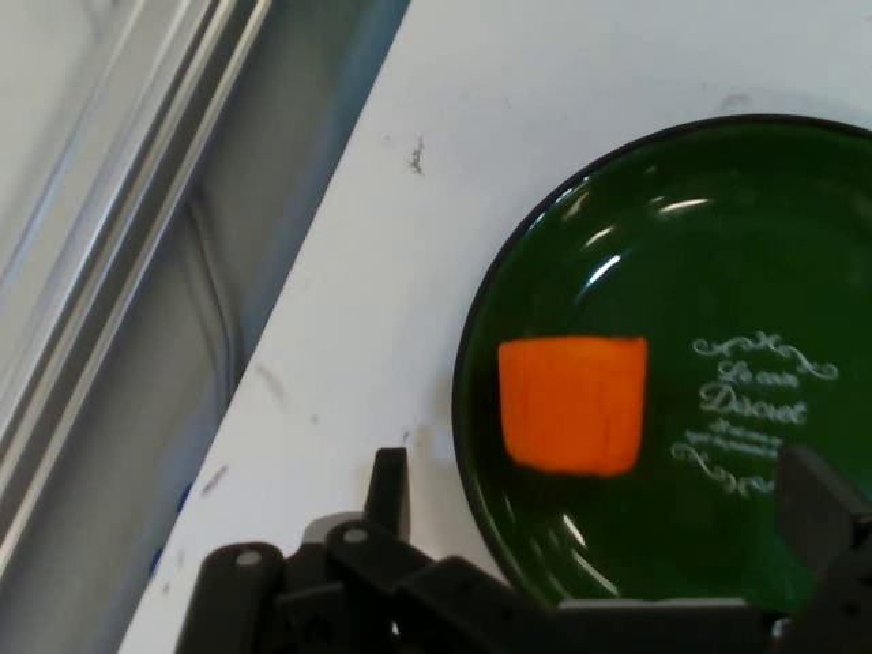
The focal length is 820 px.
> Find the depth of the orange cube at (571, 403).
That's 0.302 m.
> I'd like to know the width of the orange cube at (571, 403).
I'd say 0.054 m.
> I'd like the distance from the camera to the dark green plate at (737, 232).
Roughly 0.348 m from the viewpoint.
